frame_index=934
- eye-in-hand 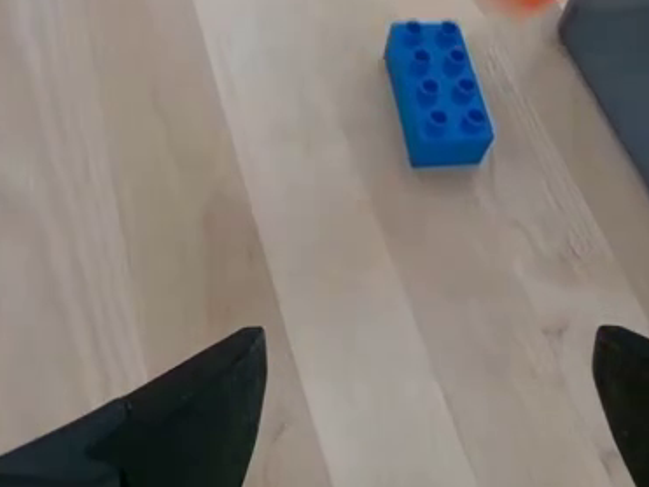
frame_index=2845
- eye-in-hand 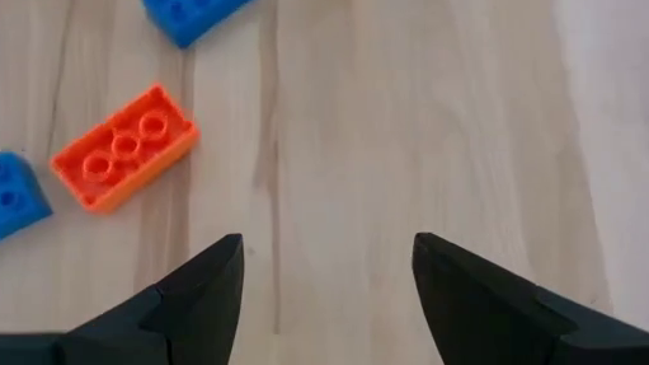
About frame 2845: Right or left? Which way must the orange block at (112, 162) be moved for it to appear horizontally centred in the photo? right
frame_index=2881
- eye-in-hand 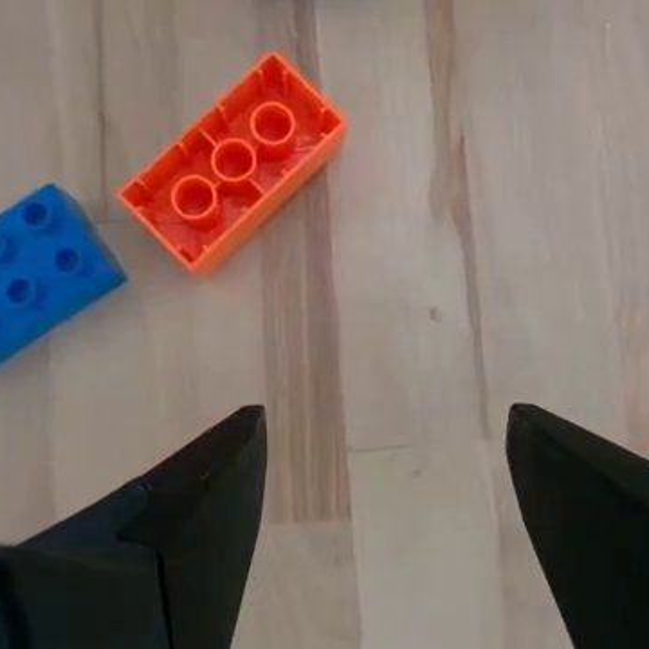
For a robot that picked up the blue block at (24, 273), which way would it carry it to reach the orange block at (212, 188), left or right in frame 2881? right
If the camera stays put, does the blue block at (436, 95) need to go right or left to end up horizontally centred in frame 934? left
